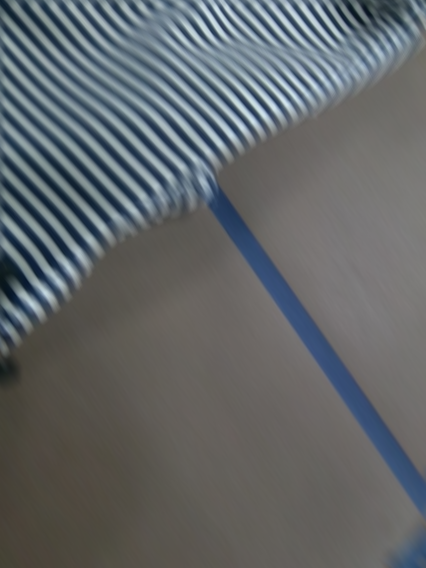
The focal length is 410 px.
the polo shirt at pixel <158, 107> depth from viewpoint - 158 mm
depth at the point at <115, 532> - 155 mm
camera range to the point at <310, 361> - 183 mm
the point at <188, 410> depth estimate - 168 mm
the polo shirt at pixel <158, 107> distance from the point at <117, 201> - 41 mm
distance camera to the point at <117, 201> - 149 mm
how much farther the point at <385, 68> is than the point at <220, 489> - 54 mm
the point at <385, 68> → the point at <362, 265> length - 112 mm
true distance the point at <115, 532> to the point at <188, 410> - 52 mm
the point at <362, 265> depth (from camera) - 197 mm
